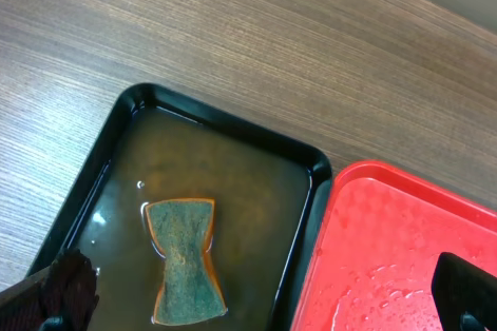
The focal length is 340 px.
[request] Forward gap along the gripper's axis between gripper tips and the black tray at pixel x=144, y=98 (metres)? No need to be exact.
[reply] ~0.21 metres
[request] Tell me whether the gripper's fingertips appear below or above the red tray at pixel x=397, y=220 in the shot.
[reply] below
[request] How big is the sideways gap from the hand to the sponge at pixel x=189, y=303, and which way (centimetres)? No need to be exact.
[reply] left by 5 centimetres
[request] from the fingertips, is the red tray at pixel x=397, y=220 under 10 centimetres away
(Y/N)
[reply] N
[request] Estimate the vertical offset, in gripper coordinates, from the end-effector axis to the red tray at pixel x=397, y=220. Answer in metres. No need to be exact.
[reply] down by 0.13 metres
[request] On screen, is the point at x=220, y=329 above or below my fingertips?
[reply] below
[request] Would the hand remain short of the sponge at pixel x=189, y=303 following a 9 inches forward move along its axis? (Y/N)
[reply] N
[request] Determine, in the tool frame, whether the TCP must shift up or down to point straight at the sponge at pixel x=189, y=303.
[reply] down
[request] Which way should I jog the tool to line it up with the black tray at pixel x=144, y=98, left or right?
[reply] left
